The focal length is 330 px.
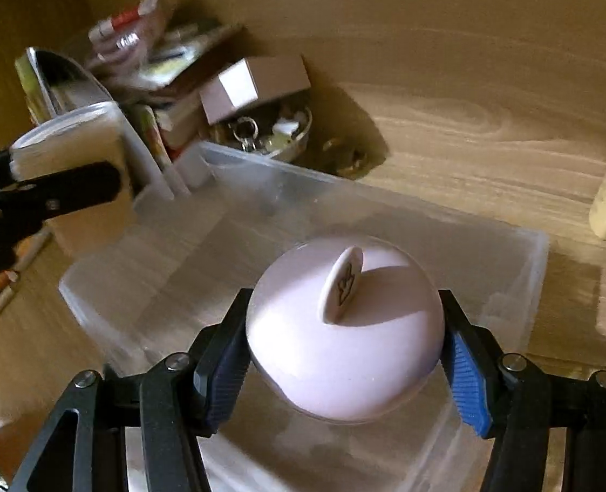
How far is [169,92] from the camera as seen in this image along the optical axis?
9.49 inches

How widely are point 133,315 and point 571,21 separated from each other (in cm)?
39.6

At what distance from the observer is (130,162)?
0.31m

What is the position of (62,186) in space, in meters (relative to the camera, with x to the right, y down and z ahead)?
(-0.099, -0.021, 0.109)

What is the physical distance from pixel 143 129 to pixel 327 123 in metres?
0.18

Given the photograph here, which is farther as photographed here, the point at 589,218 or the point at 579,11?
the point at 589,218

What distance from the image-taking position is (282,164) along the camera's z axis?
0.21m

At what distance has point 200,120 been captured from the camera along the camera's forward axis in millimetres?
284

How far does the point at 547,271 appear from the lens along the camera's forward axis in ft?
0.63

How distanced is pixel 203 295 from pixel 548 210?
0.953 ft

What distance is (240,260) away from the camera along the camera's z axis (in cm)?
26.3

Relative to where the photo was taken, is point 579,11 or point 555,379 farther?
point 579,11

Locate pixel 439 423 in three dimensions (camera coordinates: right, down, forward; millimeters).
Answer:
(72, 101, 156)

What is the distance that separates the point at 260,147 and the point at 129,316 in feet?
0.59

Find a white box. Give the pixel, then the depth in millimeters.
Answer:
(254, 84), 227 millimeters

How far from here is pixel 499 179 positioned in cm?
25.1

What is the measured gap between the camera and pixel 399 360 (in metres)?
0.08

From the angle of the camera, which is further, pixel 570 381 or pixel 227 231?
pixel 227 231

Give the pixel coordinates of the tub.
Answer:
(79,142)

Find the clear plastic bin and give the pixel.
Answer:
(455,250)
